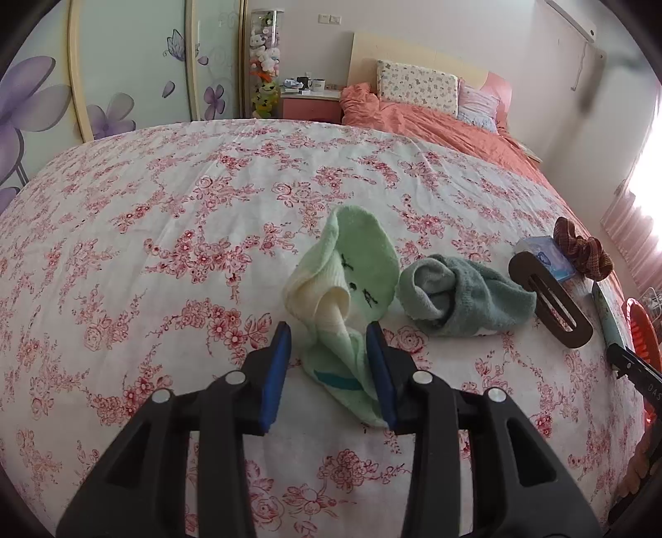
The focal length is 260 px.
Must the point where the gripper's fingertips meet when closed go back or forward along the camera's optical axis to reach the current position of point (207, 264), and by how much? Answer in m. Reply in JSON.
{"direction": "forward", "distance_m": 0.021}

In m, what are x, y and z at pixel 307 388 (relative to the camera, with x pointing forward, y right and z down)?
(0.112, -0.010, 0.056)

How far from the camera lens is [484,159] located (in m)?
1.11

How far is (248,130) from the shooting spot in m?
0.30

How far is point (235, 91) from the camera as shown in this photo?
62.59 inches

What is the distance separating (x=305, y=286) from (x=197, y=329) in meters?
0.07

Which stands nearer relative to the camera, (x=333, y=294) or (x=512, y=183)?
(x=333, y=294)

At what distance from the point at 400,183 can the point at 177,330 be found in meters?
0.23

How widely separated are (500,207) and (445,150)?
5.54 inches

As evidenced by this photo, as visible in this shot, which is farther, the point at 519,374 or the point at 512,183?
the point at 512,183

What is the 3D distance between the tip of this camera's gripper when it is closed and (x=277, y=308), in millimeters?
32

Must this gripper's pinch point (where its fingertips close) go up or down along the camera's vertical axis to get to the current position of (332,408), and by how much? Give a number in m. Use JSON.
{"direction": "down", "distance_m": 0.030}

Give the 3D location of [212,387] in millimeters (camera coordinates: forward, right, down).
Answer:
(68, -37, 37)

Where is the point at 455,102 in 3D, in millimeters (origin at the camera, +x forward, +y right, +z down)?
(1489, 988, -1317)

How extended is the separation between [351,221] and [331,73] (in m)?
2.15

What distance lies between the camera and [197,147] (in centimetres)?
26.1

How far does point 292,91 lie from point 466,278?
6.175 ft

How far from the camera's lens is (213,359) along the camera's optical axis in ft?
0.38

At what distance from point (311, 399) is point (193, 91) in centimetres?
159.1

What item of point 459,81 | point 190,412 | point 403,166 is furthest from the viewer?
point 459,81

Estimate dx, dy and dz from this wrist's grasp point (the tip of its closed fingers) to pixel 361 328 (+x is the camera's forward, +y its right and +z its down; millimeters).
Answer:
(0, 17, -4)

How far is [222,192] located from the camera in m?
0.20

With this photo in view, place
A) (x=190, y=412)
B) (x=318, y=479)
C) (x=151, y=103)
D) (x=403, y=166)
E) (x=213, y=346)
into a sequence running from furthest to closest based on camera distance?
(x=151, y=103), (x=403, y=166), (x=213, y=346), (x=318, y=479), (x=190, y=412)

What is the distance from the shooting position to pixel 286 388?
0.11 m

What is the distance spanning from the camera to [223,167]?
9.01 inches

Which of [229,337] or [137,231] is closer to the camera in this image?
[229,337]

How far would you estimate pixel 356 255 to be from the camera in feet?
0.44
